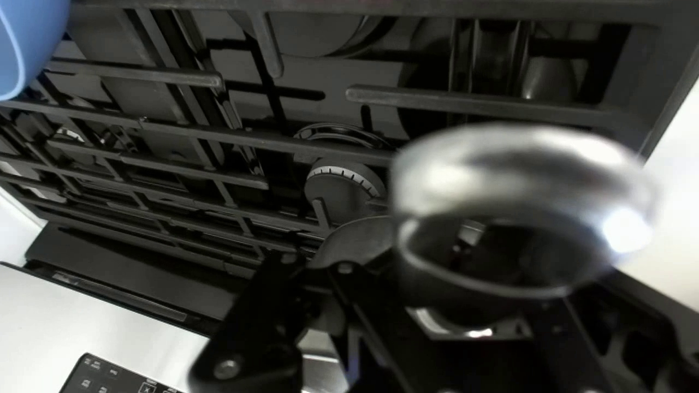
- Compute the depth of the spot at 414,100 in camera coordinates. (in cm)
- 21.3 cm
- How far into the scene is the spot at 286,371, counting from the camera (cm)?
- 8.6 cm
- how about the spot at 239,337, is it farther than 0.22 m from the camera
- no
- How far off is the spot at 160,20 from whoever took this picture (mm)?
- 262 mm
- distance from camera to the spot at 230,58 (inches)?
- 11.5 in
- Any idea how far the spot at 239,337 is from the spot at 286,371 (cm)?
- 1.5 cm
